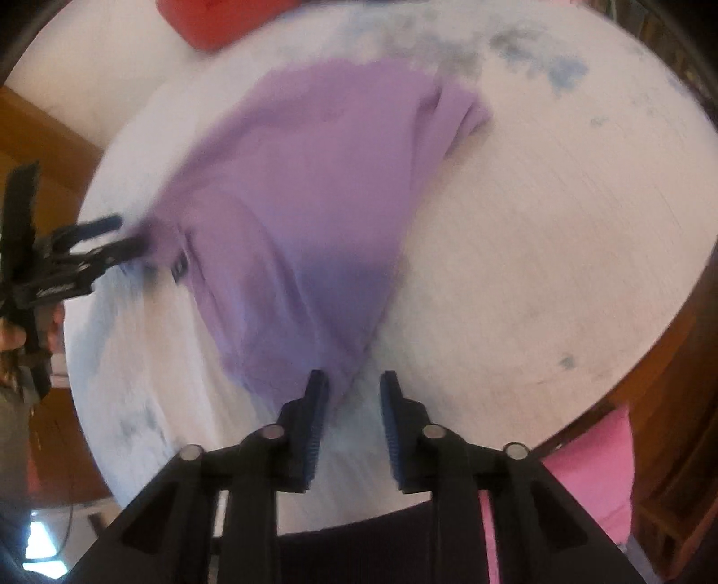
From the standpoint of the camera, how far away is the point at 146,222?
0.198 metres

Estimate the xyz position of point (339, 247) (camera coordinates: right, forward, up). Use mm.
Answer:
(-8, 150, 31)

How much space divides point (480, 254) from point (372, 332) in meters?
0.066

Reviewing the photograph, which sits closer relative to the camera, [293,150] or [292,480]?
[292,480]

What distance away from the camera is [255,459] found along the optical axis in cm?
6.5

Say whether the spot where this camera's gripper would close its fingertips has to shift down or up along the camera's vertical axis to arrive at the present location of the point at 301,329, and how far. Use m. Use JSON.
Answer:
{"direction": "up", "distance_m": 0.023}

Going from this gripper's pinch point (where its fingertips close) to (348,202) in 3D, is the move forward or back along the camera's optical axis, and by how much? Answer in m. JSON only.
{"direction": "forward", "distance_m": 0.024}

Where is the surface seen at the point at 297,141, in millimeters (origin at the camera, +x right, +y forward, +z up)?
(-40, 172, 116)

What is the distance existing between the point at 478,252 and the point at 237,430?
0.541 feet

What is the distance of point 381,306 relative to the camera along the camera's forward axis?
0.447 ft

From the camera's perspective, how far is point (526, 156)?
0.126 m

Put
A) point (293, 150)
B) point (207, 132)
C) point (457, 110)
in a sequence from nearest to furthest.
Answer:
point (457, 110)
point (293, 150)
point (207, 132)

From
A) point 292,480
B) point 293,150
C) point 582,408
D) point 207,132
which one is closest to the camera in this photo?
point 292,480

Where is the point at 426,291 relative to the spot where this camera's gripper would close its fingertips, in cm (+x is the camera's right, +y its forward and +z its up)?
(3.4, 0.1, 4.3)

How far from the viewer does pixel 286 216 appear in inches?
6.39

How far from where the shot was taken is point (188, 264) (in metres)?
0.176

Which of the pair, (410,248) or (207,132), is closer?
(410,248)

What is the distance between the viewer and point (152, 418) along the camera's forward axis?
164 millimetres

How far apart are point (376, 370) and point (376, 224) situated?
0.251ft

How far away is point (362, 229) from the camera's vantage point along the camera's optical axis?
14.8 cm

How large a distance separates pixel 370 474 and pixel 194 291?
0.159 meters

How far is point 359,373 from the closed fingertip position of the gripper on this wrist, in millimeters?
5

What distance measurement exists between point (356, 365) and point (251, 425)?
72 mm

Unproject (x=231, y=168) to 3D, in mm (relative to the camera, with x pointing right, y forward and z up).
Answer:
(-96, 185, 106)

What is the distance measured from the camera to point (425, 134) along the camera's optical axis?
0.149 metres

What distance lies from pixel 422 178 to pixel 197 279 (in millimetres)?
160

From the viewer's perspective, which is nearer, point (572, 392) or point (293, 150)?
point (572, 392)
